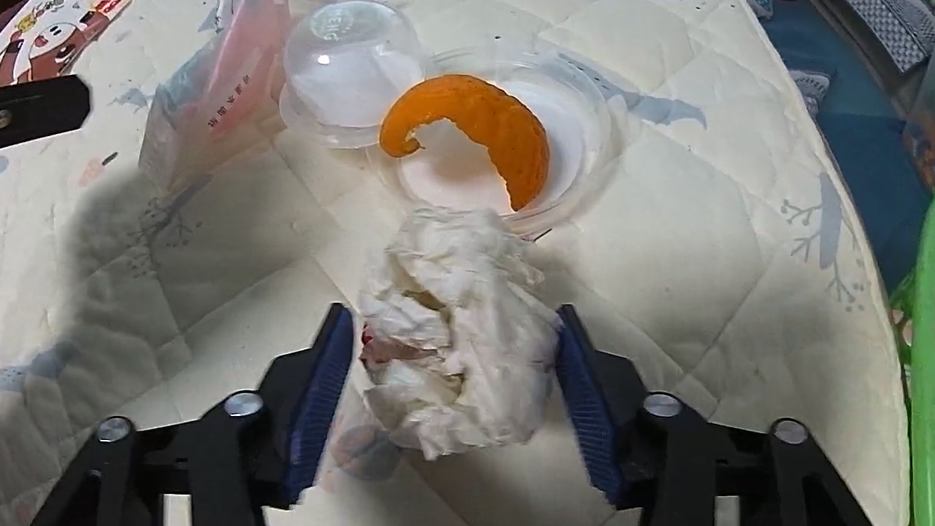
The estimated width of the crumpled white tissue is 0.05 m.
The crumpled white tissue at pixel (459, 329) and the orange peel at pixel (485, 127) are 0.07 m apart.
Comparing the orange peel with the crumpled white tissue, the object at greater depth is the orange peel.
